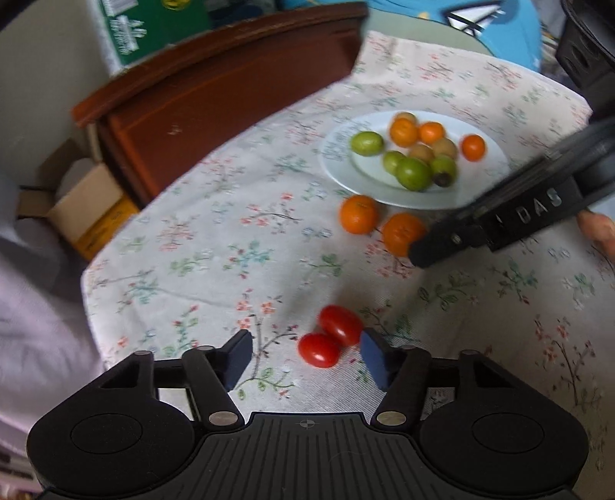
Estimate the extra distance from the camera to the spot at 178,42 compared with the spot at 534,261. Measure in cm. 4.4 cm
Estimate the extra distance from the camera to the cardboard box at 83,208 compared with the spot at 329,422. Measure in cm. 27.6 cm
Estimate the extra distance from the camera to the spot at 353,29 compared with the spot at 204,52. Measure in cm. 13.3 cm
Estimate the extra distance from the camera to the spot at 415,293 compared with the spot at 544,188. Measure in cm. 10.9 cm
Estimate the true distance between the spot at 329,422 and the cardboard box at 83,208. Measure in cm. 46.6 cm
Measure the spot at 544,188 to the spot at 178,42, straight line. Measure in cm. 34.6 cm
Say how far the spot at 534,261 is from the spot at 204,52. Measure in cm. 38.6 cm
